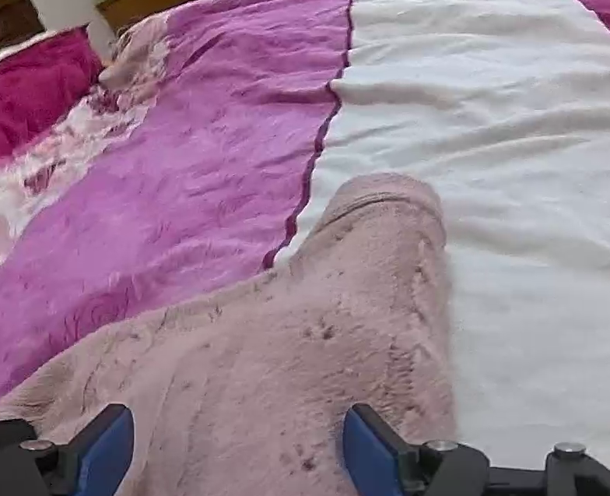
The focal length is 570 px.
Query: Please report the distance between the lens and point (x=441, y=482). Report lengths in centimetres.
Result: 8.4 cm.
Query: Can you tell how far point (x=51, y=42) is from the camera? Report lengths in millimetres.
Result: Approximately 1287 mm.
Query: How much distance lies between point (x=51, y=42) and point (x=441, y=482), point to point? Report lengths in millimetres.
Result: ~1472 mm
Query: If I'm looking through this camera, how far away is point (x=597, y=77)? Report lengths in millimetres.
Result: It's 383 mm away.
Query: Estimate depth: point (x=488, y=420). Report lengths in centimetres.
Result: It's roughly 20.3 cm from the lens.
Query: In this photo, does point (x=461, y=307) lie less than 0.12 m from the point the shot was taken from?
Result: no
